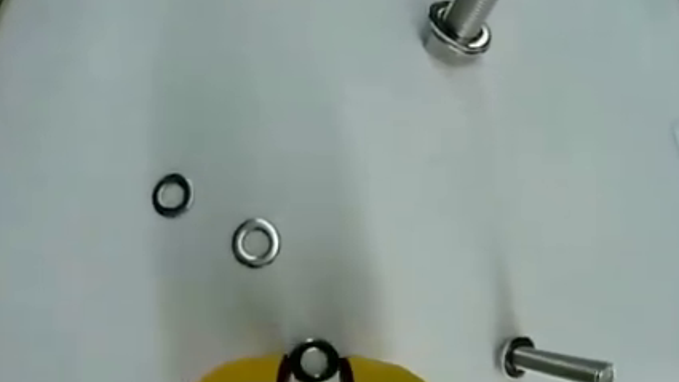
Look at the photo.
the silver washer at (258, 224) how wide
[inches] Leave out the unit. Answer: 0.8
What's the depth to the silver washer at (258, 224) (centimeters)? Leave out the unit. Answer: 13.4
